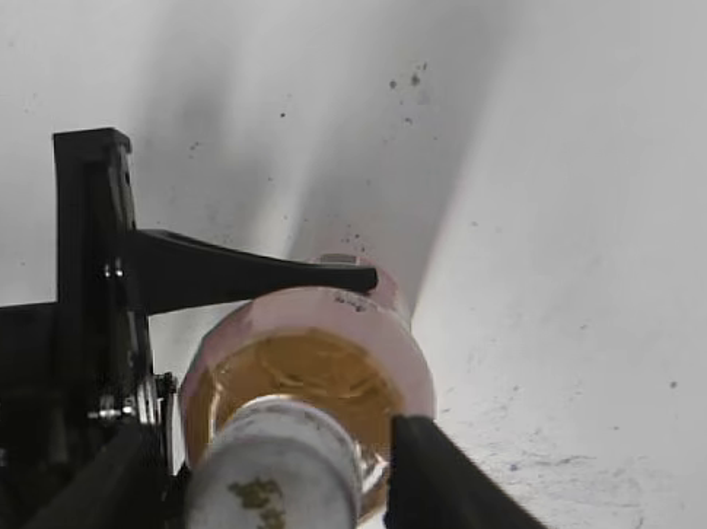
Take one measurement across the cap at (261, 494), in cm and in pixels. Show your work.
True span ≈ 2.8 cm
Opposite edges: (191, 474), (356, 522)
Apparent span = √((356 − 191)² + (522 − 474)²) = 172 px
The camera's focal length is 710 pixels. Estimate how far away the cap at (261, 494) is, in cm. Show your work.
Distance = focal length × true span ÷ apparent span = 710 × 2.8 ÷ 172 = 11.6 cm
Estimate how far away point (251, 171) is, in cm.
32.6
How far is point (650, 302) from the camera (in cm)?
31.1
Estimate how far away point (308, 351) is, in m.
0.16
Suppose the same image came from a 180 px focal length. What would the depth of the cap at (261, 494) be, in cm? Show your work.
Distance = focal length × true span ÷ apparent span = 180 × 2.8 ÷ 172 = 2.9 cm
